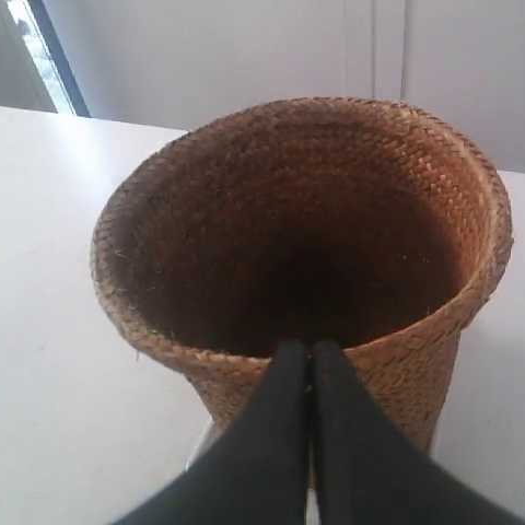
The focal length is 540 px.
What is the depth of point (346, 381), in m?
0.096
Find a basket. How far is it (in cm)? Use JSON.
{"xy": [346, 221], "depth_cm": 49.4}
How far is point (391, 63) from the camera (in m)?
1.189
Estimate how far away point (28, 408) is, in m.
0.518
